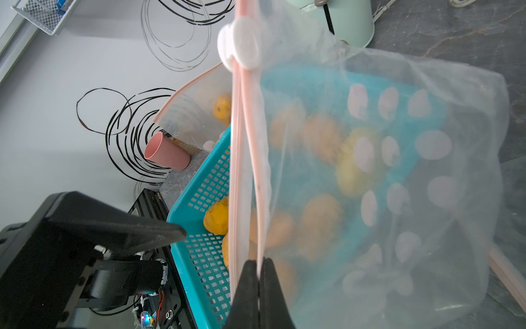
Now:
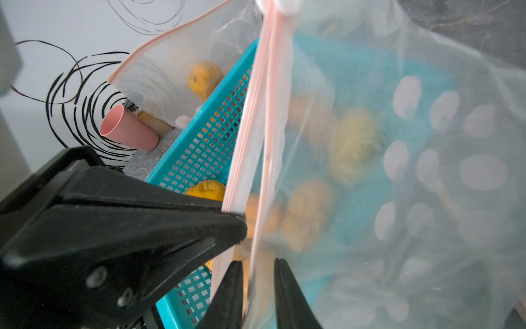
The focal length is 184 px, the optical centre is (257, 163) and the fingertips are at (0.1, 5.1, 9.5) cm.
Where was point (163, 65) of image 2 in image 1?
[193, 103]
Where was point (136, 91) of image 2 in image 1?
[173, 125]
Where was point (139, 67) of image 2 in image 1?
[174, 108]
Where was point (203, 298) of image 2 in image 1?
[223, 293]
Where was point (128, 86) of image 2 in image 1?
[166, 123]
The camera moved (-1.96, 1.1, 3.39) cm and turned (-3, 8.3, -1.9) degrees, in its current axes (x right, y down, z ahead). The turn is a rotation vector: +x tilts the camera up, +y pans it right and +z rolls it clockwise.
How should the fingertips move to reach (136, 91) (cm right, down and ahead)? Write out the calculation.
Match in image 1: (173, 125)
Lens distortion: small, but non-square pixels can throw off triangulation
Estimated depth ≈ 24.3 cm
Right of the camera ≈ -16.0 cm
Down from the camera ≈ -8.9 cm
Offset = (right, down, depth) - fingertips = (-16.0, -8.9, 24.3) - (0.1, 5.1, 9.5) = (-16.1, -14.0, 14.8) cm
Between the fingers? no
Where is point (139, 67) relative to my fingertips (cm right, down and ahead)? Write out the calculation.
Match in image 1: (174, 108)
Lens distortion: small, but non-square pixels can throw off triangulation
Estimated depth ≈ 22.7 cm
Right of the camera ≈ -14.7 cm
Down from the camera ≈ -11.1 cm
Offset = (right, down, depth) - fingertips = (-14.7, -11.1, 22.7) - (0.1, 5.1, 9.5) = (-14.8, -16.2, 13.2) cm
Between the fingers? no
